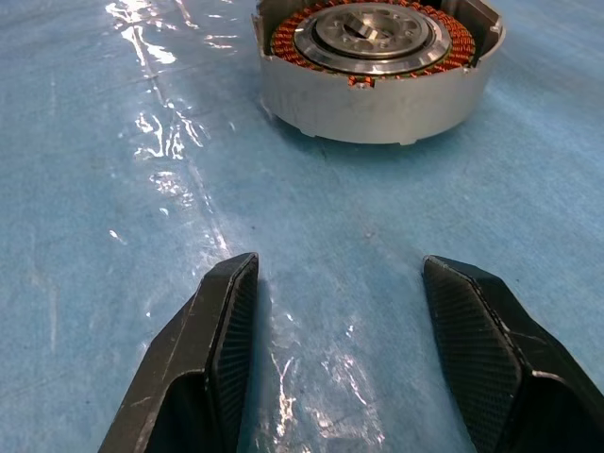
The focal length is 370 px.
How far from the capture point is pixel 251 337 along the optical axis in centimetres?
9.4

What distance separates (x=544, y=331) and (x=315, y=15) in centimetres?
13.9

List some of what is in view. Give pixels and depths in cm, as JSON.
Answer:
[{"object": "housing", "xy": [378, 72], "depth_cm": 12.4}]

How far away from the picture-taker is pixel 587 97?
157mm

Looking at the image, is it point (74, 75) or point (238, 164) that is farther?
point (74, 75)

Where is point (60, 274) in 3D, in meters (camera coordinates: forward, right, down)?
(0.113, -0.072, 0.014)

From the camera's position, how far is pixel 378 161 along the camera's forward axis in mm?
138

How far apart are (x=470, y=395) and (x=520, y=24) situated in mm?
207

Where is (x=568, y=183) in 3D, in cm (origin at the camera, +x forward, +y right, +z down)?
(12.8, 9.4, -1.6)

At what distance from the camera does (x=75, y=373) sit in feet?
0.311

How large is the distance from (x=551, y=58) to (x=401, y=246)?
0.459ft

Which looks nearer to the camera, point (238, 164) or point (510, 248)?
point (510, 248)

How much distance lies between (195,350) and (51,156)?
126mm

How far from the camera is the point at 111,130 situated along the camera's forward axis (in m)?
0.158

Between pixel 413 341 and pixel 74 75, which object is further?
pixel 74 75

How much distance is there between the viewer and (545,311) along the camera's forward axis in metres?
0.099

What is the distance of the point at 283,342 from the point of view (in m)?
0.097

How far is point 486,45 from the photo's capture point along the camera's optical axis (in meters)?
0.137
